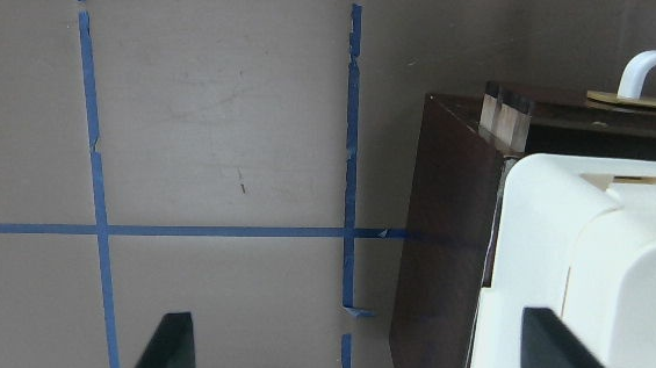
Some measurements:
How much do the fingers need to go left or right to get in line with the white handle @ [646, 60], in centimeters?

20.9 cm right, more or less.

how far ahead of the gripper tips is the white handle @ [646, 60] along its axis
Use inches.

I'd say 8.3 in.

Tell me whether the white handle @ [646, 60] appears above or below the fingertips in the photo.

The white handle @ [646, 60] appears above the fingertips in the photo.

